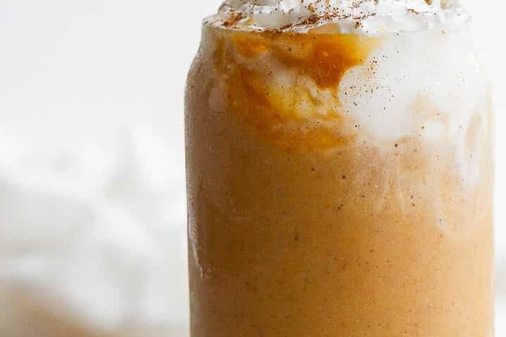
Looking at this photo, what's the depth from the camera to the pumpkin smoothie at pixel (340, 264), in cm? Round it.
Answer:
52 centimetres
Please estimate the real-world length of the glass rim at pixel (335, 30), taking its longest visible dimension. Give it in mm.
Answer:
66 millimetres
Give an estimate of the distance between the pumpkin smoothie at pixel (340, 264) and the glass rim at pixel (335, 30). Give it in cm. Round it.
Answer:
6 centimetres
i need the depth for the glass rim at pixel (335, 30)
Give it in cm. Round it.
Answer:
51 centimetres
